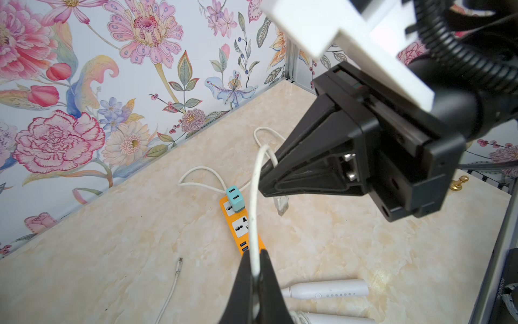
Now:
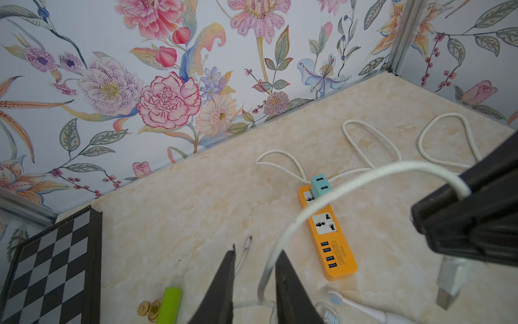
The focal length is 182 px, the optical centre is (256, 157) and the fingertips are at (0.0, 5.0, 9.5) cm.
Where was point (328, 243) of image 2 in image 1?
[246, 242]
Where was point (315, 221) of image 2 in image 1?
[234, 226]
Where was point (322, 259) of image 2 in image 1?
[243, 257]
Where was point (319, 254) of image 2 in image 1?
[240, 254]
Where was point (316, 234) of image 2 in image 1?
[236, 237]
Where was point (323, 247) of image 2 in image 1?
[242, 247]
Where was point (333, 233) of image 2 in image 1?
[249, 232]
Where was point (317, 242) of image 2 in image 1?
[237, 244]
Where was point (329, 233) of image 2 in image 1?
[245, 234]
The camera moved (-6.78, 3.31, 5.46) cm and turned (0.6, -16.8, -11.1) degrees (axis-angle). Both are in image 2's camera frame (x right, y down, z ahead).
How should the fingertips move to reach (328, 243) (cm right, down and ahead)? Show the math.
Same point in image 1: (246, 242)
Lens distortion: small
Without the rotation = (246, 242) rotated by (-0.6, 16.8, 11.1) degrees = (283, 247)
Disparity in x = 283 - 328 = -45 px
Pixels from centre = 283 - 256 = 27 px
Depth = (focal length * move right - pixels from centre * move ahead) / disparity = (182 * (-6.78) - 27 * 5.46) / (-45) = (-1233.96 - 147.42) / (-45) = -1381.38 / (-45) = 30.7 cm
Right of the camera ~ 12.2 cm
Down from the camera ~ 13.5 cm
Offset = (right, down, depth) - fingertips = (12.2, 13.5, 30.7) - (0.0, 5.0, 9.5) = (12.2, 8.5, 21.2) cm
Between the fingers? no
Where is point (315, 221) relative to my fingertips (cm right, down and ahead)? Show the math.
Same point in image 1: (234, 226)
Lens distortion: small
Without the rotation = (234, 226) rotated by (-0.6, 16.8, 11.1) degrees = (274, 228)
Disparity in x = 274 - 315 = -41 px
Pixels from centre = 274 - 256 = 18 px
Depth = (focal length * move right - pixels from centre * move ahead) / disparity = (182 * (-6.78) - 18 * 5.46) / (-41) = (-1233.96 - 98.28) / (-41) = -1332.24 / (-41) = 32.5 cm
Right of the camera ~ 10.5 cm
Down from the camera ~ 10.6 cm
Offset = (right, down, depth) - fingertips = (10.5, 10.6, 32.5) - (0.0, 5.0, 9.5) = (10.5, 5.6, 23.0) cm
Between the fingers? no
